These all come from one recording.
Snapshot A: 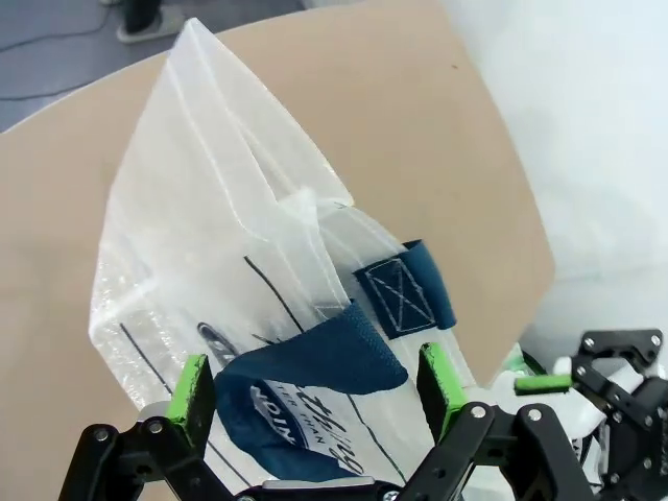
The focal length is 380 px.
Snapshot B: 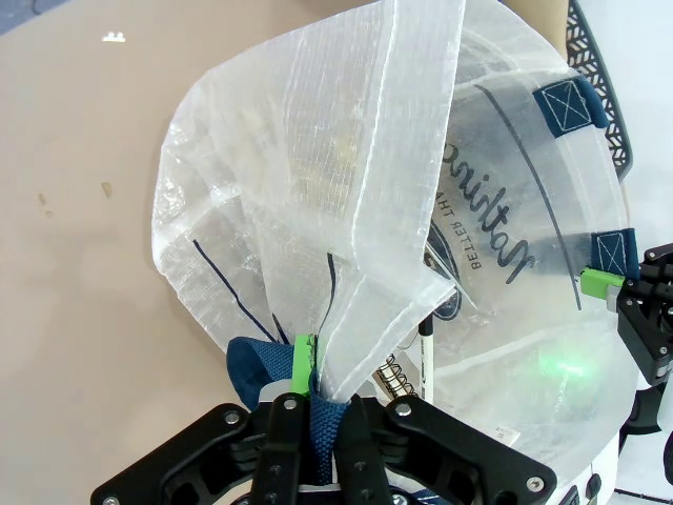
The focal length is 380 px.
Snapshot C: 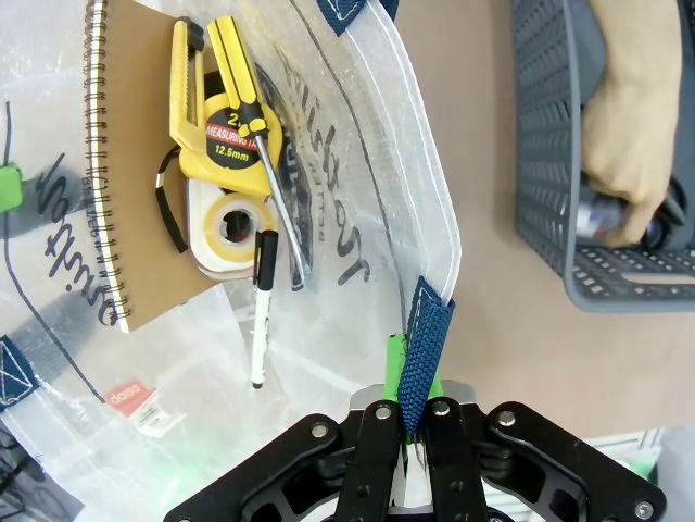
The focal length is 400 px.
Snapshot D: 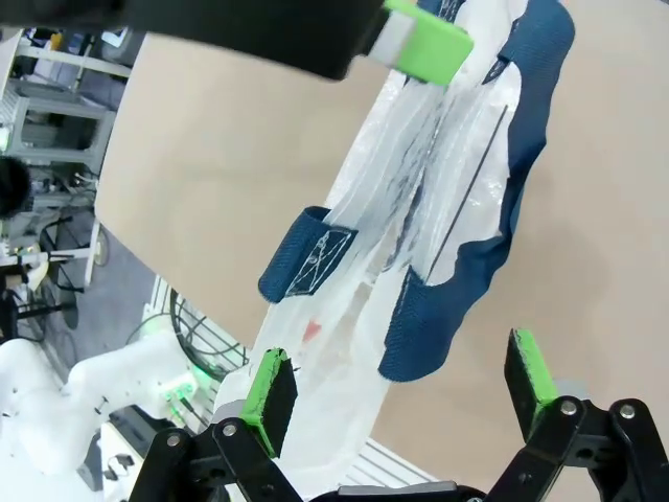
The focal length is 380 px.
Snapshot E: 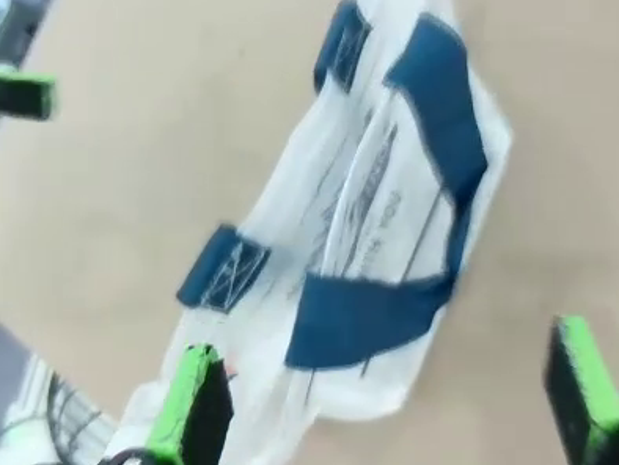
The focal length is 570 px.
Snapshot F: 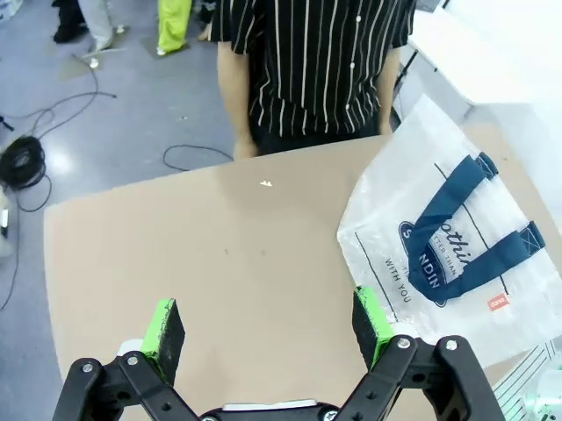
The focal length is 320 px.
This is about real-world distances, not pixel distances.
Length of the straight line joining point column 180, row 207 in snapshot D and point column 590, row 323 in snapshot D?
About 52.8 cm.
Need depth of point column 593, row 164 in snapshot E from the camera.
About 41.5 cm.
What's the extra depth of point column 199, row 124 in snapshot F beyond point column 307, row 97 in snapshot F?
About 117.8 cm.
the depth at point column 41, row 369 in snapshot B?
About 23.6 cm.
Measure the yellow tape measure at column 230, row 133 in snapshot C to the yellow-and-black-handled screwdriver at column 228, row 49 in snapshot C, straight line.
About 4.6 cm.
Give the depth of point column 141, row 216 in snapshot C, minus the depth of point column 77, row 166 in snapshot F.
-132.8 cm.
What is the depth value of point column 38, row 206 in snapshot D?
About 140.3 cm.
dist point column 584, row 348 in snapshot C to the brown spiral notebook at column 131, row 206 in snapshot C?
About 37.2 cm.
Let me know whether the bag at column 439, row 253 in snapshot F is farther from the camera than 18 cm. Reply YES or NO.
YES.
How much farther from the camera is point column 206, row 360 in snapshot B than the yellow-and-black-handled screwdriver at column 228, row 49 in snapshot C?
12.8 cm.
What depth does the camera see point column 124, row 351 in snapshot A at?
About 28.1 cm.
